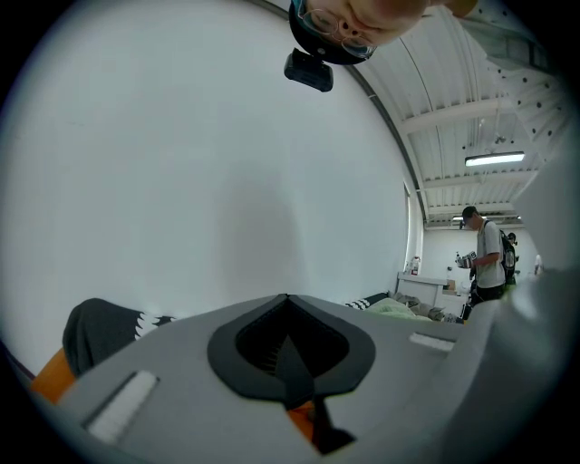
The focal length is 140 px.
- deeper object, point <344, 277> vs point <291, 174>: Point <344, 277>
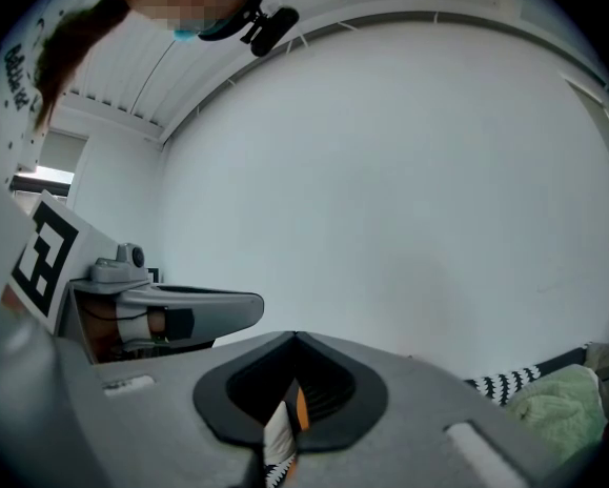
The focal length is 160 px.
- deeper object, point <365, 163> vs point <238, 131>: Point <238, 131>
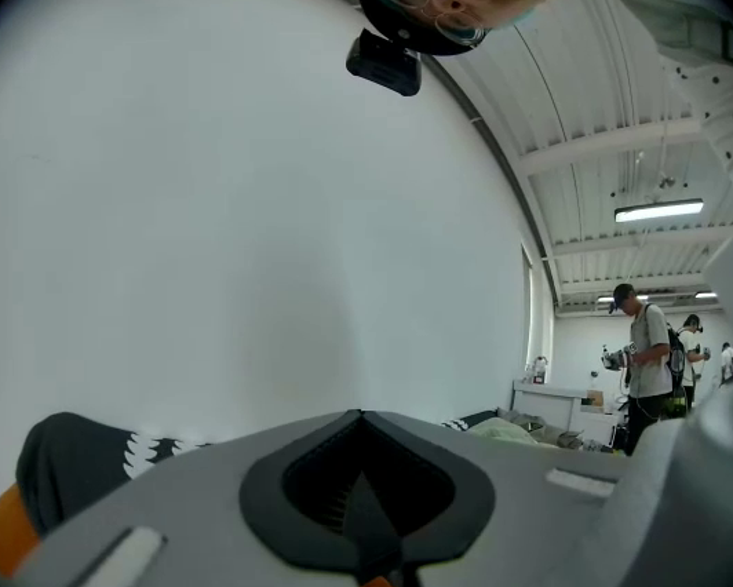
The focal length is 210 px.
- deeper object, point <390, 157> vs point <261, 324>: Point <390, 157>
